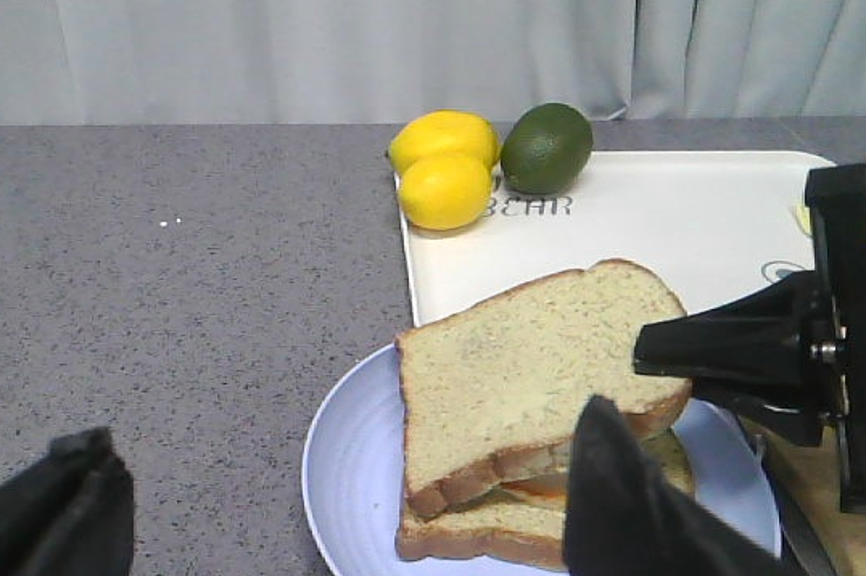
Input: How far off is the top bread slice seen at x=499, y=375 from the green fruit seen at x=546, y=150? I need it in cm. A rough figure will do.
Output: 28 cm
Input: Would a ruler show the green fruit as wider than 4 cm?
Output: yes
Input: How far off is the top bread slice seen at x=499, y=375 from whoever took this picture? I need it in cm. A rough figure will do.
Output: 39 cm
